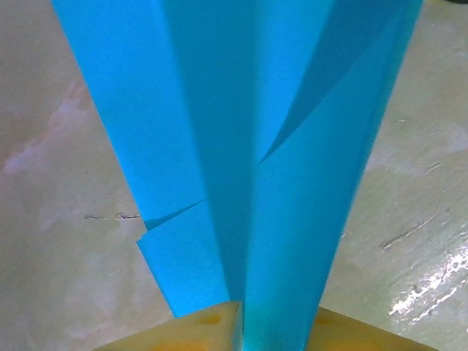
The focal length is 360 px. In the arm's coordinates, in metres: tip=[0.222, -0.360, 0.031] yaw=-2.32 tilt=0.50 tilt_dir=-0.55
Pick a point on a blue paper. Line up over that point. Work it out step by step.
Blue paper: pixel (239, 79)
Spot straight below the gripper: (263, 297)
Error right in the picture ≈ -0.008 m
Error up in the picture ≈ 0.059 m
Picture right, in the arm's axes = (cos(yaw), sin(yaw)) = (cos(-2.32), sin(-2.32)) = (-0.681, -0.732)
Picture up, in the arm's axes = (-sin(yaw), cos(yaw)) = (0.732, -0.681)
Move = error right × picture right + error up × picture up = -0.008 × (-0.681, -0.732) + 0.059 × (0.732, -0.681) = (0.049, -0.034) m
New position = tip + move = (0.222, -0.360) + (0.049, -0.034) = (0.271, -0.394) m
Distance to move = √(0.049² + (-0.034)²) = 0.060 m
Lined up before the move (within 0.02 m)? 0.060 ≥ 0.02, so no
